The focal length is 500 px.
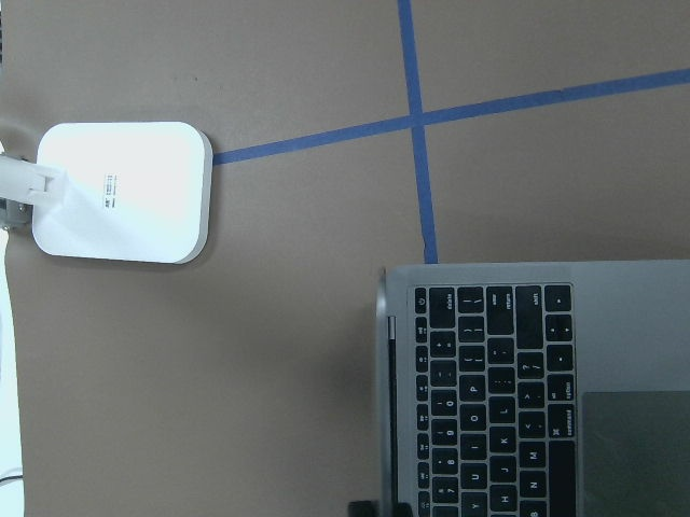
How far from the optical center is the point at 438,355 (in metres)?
0.350

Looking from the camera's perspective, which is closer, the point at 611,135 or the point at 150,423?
the point at 611,135

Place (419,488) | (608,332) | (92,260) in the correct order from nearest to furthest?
(608,332)
(419,488)
(92,260)

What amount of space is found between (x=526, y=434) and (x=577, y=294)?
9.8 cm

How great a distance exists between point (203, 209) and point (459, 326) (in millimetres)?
223

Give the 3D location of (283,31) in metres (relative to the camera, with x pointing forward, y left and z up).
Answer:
(0.404, 0.050, 0.185)

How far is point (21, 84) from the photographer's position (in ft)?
1.548

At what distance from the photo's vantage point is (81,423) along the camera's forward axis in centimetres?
43.9

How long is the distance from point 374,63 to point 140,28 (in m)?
0.217

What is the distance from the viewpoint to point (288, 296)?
1.294 feet

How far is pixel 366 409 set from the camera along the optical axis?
0.374m

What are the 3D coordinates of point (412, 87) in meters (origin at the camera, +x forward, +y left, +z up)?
(0.375, -0.050, 0.130)

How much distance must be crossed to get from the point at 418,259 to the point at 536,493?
0.572 ft

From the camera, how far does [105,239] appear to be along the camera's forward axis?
1.404 ft

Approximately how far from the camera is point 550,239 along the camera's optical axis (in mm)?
345

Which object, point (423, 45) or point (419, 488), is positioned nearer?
point (419, 488)

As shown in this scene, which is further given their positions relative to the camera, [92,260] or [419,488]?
[92,260]

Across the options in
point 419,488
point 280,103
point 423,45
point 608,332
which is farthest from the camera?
point 280,103

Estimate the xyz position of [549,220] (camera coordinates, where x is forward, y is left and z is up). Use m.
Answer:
(0.346, -0.141, 0.028)

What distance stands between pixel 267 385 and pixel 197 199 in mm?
159

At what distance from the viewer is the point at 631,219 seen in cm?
33.2

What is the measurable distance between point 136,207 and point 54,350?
0.156 m

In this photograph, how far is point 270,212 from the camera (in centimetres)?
40.1
